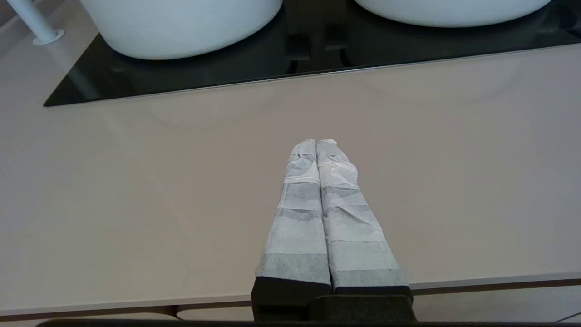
Camera distance of the point at (89, 247), in cm? 22.7 centimetres.
How far does the camera sit from the point at (133, 243), in cm? 22.4 centimetres.
What's the camera depth reading for the point at (363, 111), in cm? 29.1 centimetres.
Along the viewing direction, how far away is the point at (146, 73), in cm? 38.4 centimetres.
Please tell me the depth of the point at (98, 294) as seen from the camera. I need it in cm. 20.3 centimetres.
distance from camera to the point at (253, 18), in cm? 38.9 centimetres.
